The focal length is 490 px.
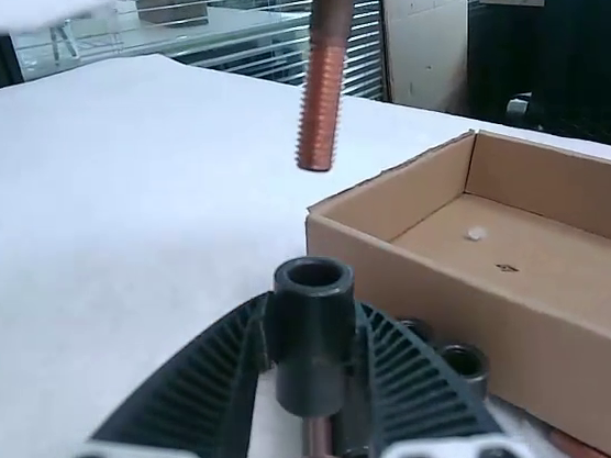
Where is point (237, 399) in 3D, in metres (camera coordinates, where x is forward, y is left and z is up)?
(0.094, 0.013, -0.032)

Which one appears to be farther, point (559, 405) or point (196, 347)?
point (559, 405)

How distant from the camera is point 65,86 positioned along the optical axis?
0.595 m

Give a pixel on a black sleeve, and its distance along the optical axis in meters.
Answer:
(311, 330), 0.114 meters

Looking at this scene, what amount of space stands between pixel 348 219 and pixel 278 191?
0.384 ft

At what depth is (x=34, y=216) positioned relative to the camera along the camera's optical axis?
1.050ft

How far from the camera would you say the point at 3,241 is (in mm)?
297

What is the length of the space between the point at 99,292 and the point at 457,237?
0.187 m

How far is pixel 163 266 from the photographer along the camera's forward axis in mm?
267

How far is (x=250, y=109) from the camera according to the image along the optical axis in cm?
49.8

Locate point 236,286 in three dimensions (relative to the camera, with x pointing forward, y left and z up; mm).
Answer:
(250, 34, -29)

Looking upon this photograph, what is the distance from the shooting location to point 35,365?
211 mm

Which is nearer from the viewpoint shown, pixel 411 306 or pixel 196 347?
pixel 196 347

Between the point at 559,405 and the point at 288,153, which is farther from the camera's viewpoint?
the point at 288,153

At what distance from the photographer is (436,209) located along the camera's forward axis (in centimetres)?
29.3

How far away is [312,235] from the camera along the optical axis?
0.207 m

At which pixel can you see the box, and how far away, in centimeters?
(497, 295), 15.9 centimeters

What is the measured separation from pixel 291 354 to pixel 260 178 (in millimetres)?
249

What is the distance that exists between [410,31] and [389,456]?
114.5 cm
